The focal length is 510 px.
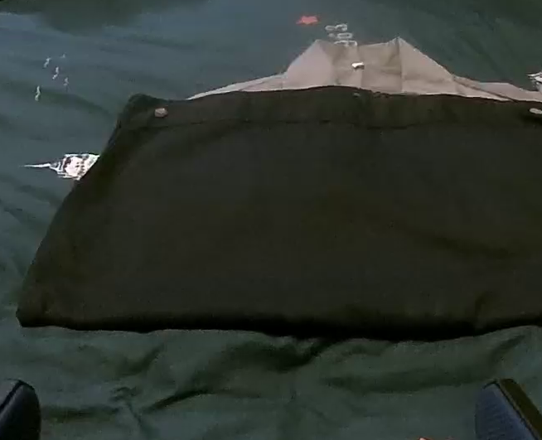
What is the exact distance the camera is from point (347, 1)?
0.688 metres

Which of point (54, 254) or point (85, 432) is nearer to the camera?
point (85, 432)

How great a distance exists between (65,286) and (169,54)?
1.238 ft

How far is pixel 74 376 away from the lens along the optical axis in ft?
0.978

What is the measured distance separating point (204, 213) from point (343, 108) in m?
0.181

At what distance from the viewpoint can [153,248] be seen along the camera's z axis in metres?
0.360

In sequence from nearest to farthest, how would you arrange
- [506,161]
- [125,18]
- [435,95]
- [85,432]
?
[85,432], [506,161], [435,95], [125,18]

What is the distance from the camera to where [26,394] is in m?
0.096

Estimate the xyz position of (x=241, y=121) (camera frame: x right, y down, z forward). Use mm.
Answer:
(-27, -91, 462)

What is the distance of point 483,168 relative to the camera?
402 millimetres

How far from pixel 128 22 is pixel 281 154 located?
1.436ft

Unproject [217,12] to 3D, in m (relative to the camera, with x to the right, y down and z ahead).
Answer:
(-0.076, -0.305, 0.701)

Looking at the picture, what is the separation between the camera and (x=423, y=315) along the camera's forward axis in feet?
1.006

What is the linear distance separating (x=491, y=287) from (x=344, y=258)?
10.3 centimetres

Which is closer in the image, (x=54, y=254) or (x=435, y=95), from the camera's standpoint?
(x=54, y=254)

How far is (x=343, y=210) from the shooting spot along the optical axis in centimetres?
37.4

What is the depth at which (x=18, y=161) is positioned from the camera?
472 millimetres

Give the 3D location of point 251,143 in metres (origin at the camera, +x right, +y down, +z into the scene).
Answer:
(-0.017, -0.066, 0.437)

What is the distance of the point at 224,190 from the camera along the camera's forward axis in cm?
39.8

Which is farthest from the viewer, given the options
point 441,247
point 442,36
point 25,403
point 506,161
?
point 442,36

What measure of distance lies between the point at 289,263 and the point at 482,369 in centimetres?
14.5

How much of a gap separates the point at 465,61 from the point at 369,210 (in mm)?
293

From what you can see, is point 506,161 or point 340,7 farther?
point 340,7
